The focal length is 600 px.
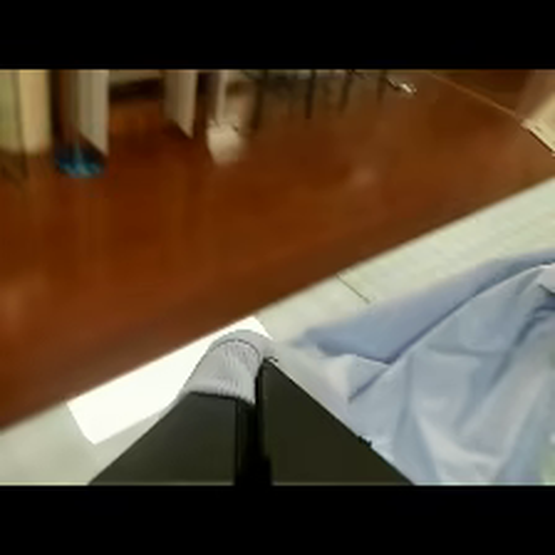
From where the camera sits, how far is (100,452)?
762mm
